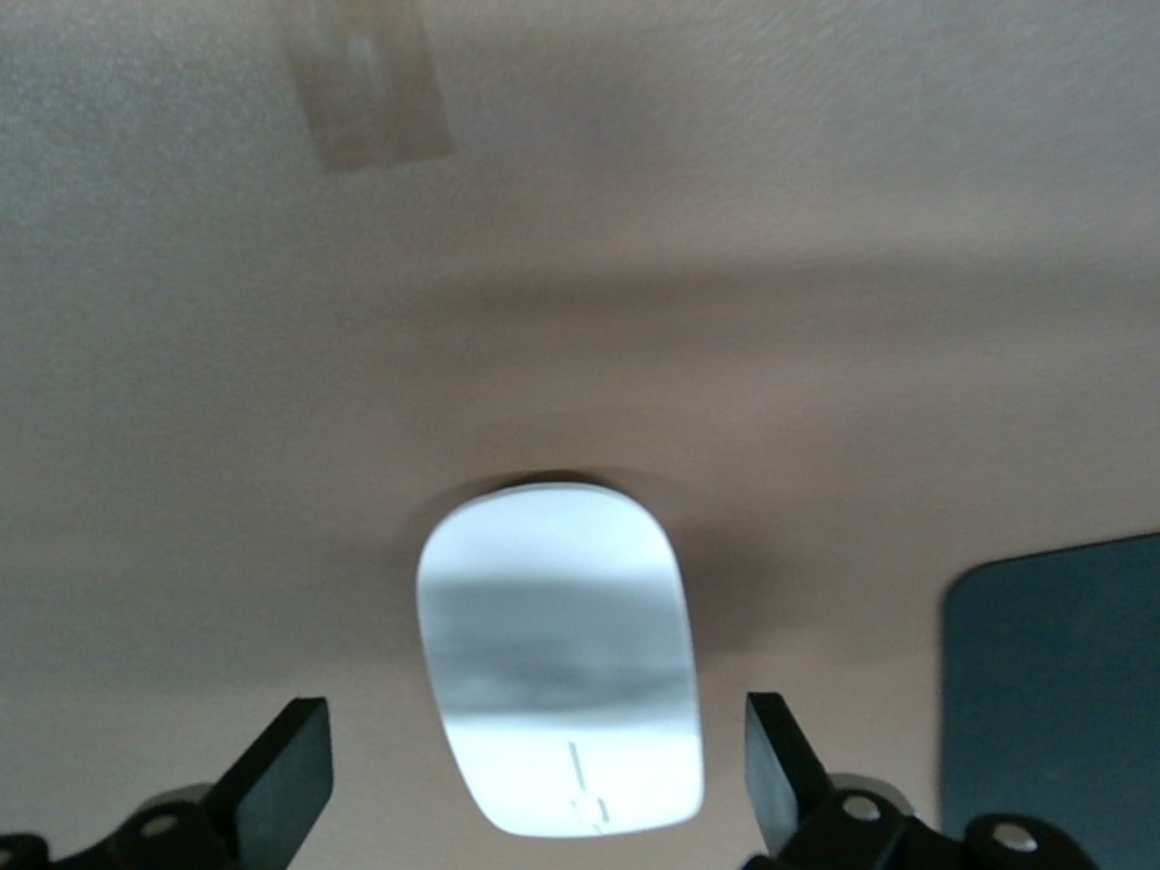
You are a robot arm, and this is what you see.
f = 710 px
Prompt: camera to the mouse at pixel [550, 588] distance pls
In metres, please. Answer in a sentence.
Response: The mouse at pixel [550, 588] lies at roughly 0.151 metres from the camera.

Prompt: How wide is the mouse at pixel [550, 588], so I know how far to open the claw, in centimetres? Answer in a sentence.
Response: The real-world width of the mouse at pixel [550, 588] is close to 5.9 centimetres.

